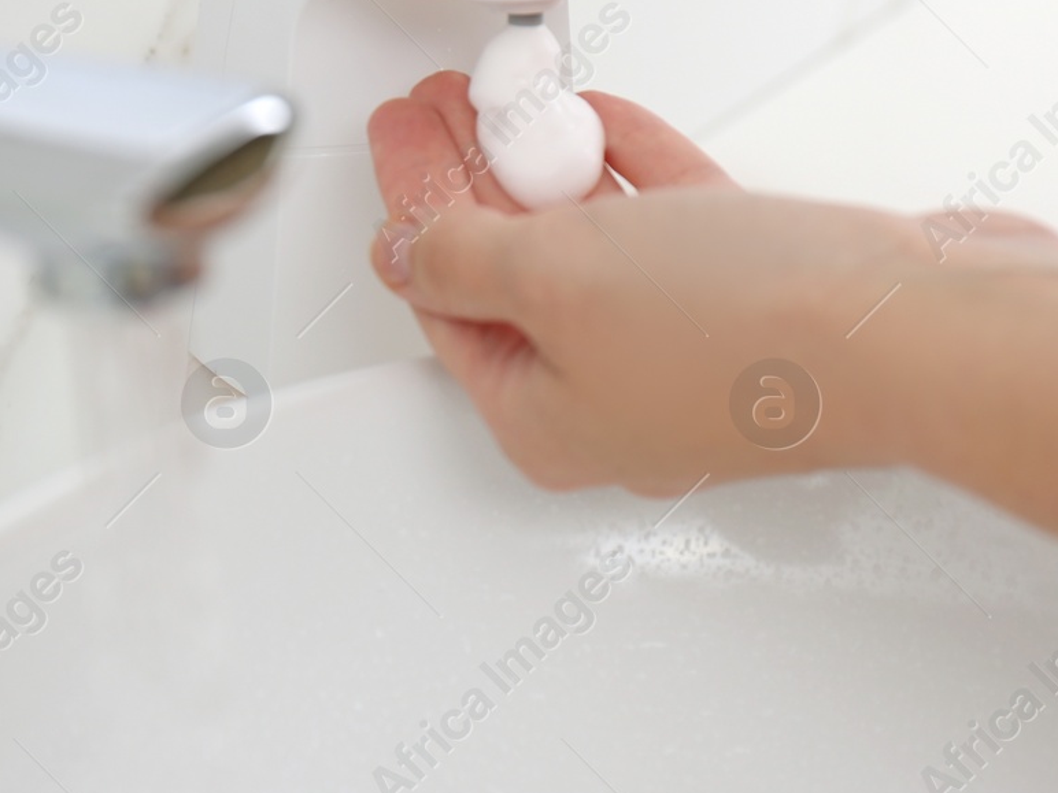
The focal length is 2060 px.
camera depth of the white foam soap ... 53.6 centimeters.
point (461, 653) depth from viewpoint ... 47.6 centimeters.
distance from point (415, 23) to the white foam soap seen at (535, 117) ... 4.8 centimeters.
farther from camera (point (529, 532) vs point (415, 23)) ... Point (415, 23).
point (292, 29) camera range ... 53.7 centimeters.
